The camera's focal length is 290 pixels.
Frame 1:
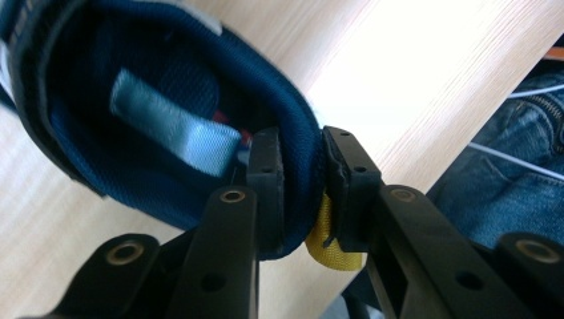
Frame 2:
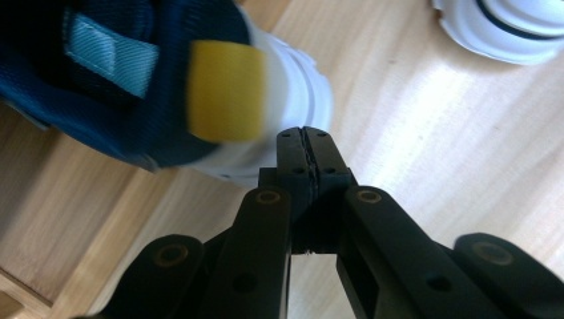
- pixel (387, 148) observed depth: 17.9 cm.
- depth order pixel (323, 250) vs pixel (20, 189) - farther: Pixel (20, 189).
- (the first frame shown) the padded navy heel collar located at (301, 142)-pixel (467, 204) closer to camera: The padded navy heel collar located at (301, 142).
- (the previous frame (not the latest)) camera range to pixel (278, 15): 17.1 cm.
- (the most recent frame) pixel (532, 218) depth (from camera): 17.7 cm.
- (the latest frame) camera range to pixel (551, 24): 13.4 cm.
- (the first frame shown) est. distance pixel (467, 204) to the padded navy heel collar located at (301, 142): 21.1 cm.
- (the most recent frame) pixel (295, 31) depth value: 17.5 cm.
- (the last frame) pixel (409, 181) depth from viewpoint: 18.0 cm.
